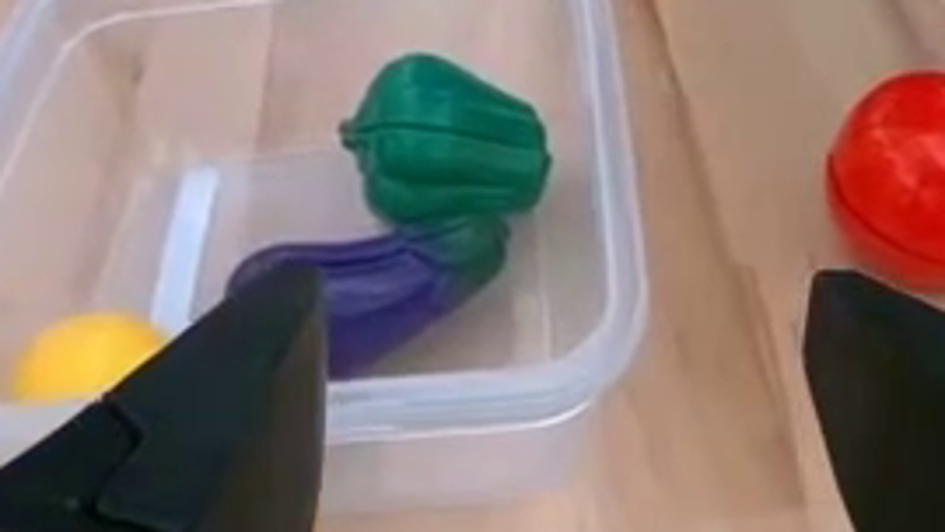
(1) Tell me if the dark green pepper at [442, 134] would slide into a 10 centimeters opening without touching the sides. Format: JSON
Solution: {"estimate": true}
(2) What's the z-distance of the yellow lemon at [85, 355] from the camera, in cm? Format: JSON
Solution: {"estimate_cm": 26.0}
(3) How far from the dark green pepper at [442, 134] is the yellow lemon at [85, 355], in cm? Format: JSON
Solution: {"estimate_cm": 10.3}
